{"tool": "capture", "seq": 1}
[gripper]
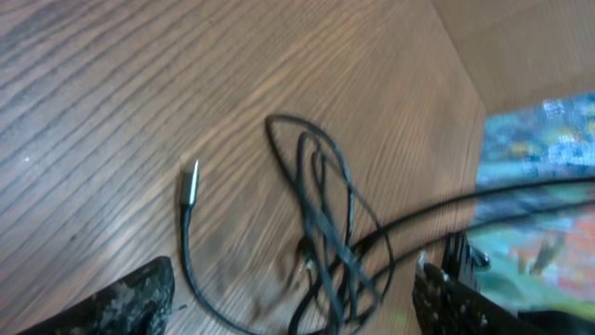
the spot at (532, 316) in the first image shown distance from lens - 12 inches
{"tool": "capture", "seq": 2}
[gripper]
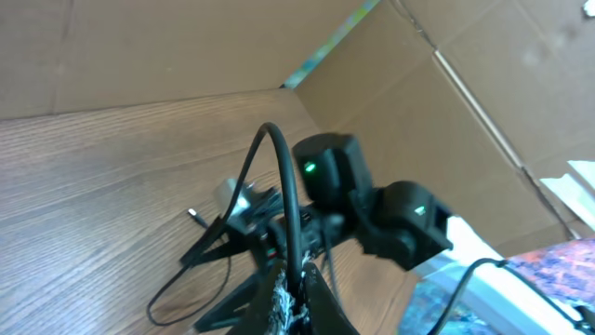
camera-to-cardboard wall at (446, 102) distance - 34 inches
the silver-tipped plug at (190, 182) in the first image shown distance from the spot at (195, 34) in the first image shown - 5 inches
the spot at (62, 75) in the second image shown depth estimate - 19 inches
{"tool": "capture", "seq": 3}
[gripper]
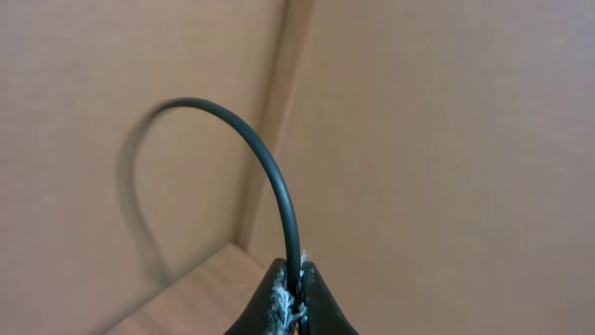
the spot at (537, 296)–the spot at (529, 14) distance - 15 inches
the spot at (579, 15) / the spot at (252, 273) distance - 29 inches
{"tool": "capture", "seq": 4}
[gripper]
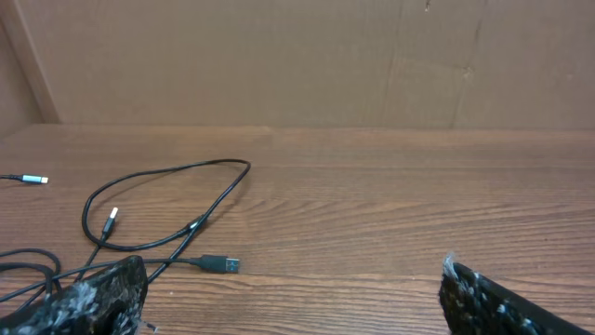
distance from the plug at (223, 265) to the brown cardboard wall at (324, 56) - 17 inches
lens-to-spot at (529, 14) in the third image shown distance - 14 inches
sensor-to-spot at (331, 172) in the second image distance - 12 inches
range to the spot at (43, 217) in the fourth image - 15 inches
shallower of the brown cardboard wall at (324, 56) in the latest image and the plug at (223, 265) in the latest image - the plug
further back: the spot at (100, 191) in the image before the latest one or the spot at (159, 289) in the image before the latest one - the spot at (159, 289) in the image before the latest one
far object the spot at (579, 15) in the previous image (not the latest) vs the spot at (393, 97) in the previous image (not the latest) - the spot at (393, 97) in the previous image (not the latest)
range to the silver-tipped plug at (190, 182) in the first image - 9 inches
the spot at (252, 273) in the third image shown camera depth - 30 inches
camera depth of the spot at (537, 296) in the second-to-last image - 17 inches
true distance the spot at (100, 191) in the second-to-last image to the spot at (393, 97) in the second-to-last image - 18 inches
